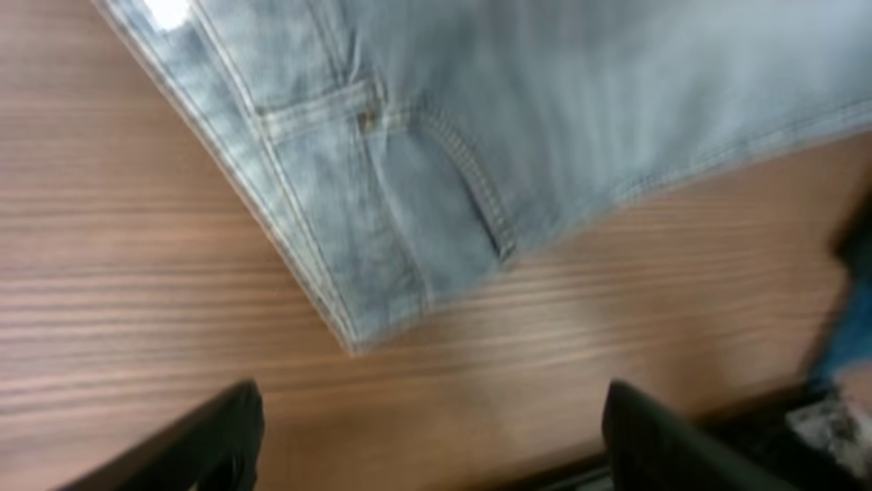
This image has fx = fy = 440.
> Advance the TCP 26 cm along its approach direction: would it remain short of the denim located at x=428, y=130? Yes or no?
no
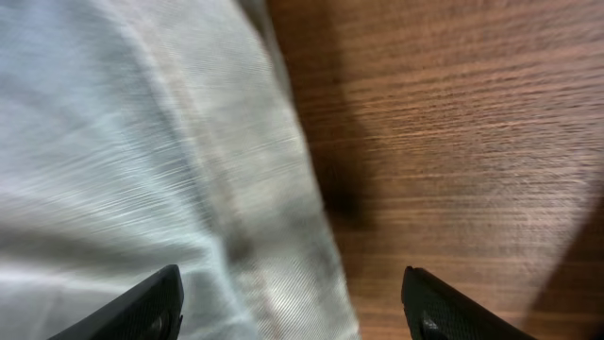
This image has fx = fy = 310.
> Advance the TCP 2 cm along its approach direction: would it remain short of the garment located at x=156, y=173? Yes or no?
yes
